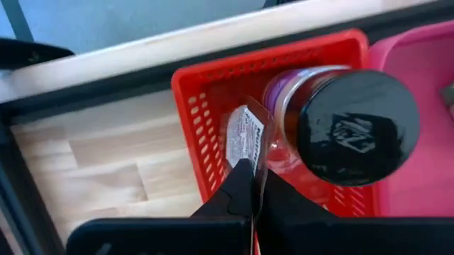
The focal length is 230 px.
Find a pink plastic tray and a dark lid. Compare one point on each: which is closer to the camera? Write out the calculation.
Pink plastic tray: pixel (413, 56), depth ~ 17.9 cm
Dark lid: pixel (358, 122), depth ~ 8.0 cm
Compare the depths: 8.0 < 17.9
Closer: dark lid
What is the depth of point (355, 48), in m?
0.129
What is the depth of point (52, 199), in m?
0.220
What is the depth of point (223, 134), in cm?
19.4
